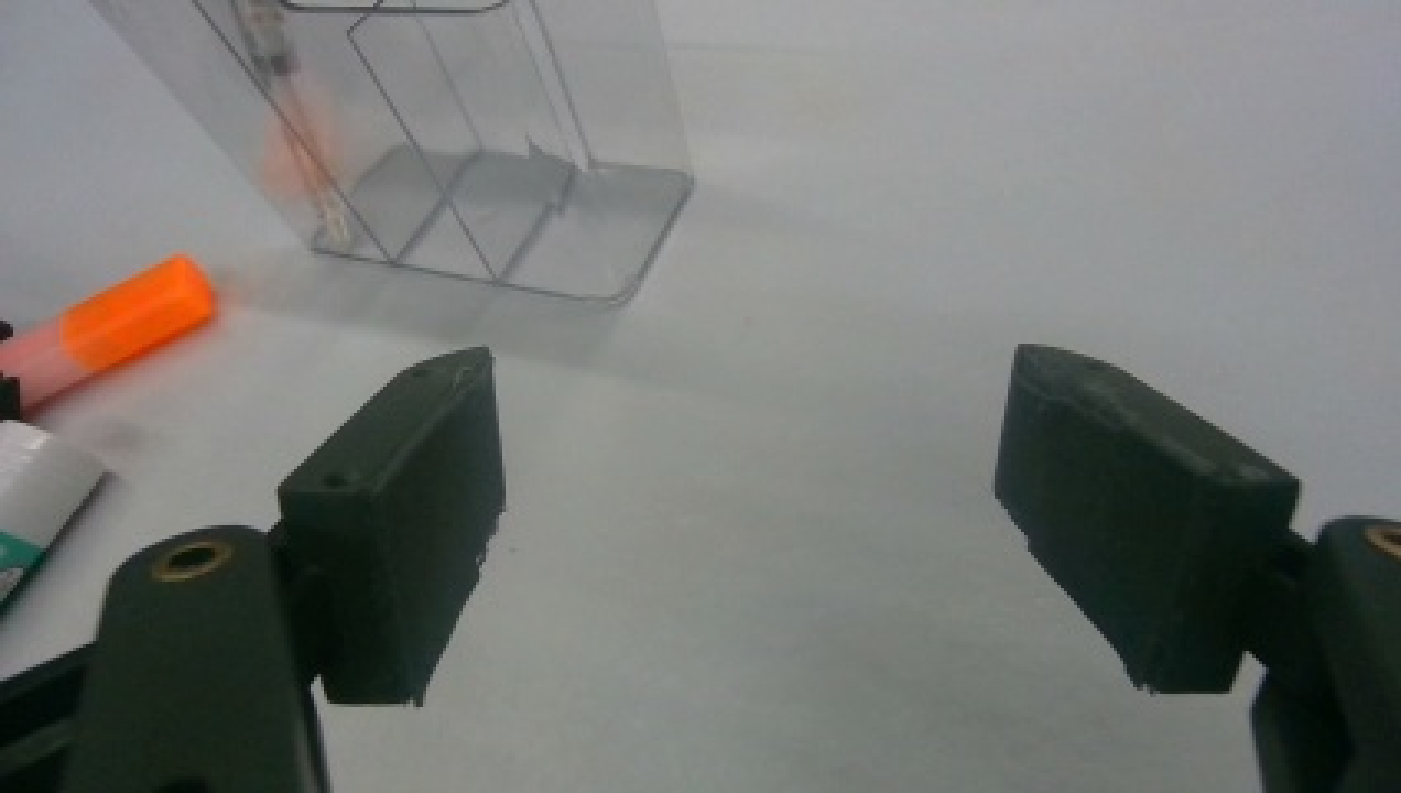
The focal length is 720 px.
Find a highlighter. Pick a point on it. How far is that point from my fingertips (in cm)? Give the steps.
Where the fingertips would meet: pixel (756, 438), depth ~ 11.2 cm
Highlighter: pixel (156, 305), depth ~ 22.1 cm
Forward = object depth - fingertip depth = 22.1 - 11.2 = 10.9 cm
Right of the fingertips ~ -17.7 cm
Down from the fingertips ~ -3.5 cm
Distance = sqrt(forward**2 + right**2 + down**2) = sqrt(10.9**2 + (-17.7)**2 + (-3.5)**2) = 21.1 cm
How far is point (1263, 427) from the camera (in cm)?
15.3
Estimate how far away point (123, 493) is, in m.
0.198
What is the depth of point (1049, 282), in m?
0.184
